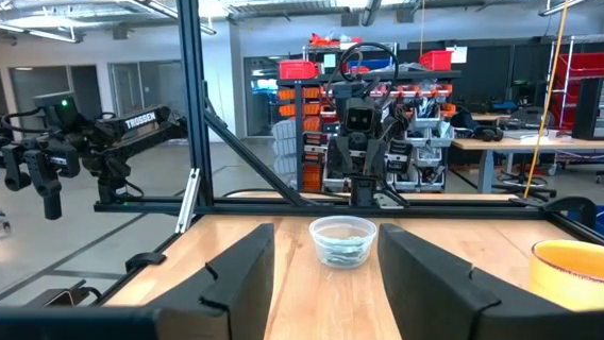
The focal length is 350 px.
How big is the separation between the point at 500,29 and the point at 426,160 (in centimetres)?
399.8

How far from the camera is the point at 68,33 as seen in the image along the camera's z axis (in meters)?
5.186

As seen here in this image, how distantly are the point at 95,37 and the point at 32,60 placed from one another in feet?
3.456

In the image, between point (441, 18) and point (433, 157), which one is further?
point (441, 18)

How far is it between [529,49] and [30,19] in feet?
22.434

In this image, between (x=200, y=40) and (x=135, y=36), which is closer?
(x=200, y=40)

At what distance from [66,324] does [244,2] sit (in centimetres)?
540.9

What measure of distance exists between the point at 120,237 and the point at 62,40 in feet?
13.292

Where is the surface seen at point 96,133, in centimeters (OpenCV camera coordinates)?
(-45.2, -8.0, 74.0)

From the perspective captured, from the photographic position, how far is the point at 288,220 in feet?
2.384

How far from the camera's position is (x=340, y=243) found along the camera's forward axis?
1.619ft

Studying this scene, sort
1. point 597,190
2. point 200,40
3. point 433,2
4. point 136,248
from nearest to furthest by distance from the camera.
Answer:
point 200,40, point 136,248, point 597,190, point 433,2

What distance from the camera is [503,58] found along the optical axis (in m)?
4.384

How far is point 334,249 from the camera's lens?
1.622 feet

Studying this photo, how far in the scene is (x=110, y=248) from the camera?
2638 millimetres

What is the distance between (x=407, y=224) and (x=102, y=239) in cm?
284.7

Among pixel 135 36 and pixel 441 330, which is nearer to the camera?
pixel 441 330

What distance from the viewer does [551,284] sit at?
313 millimetres

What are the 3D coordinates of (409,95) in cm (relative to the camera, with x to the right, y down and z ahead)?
(66.2, -46.0, 214.1)

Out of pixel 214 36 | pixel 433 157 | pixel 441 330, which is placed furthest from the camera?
pixel 214 36

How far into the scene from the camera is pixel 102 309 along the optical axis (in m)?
0.035

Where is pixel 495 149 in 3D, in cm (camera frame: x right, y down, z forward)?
(114.4, -12.2, 206.2)

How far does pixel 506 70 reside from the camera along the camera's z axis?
4.371 m
